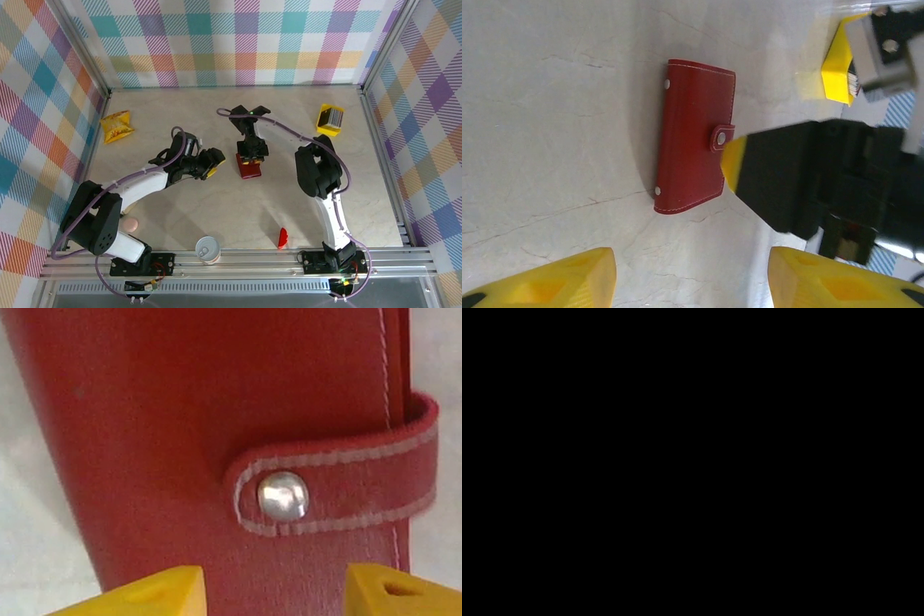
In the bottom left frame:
How far forward is the shut red card holder located at [203, 421], measured from the fingertips along where the gripper points? Roughly is fine.
=> The fingertips would draw level with the shut red card holder located at [203, 421] after a forward move of 2 cm.
Left or right of the gripper: the shut red card holder located at [203, 421]?
=> Relative to the gripper, the shut red card holder located at [203, 421] is on the left.
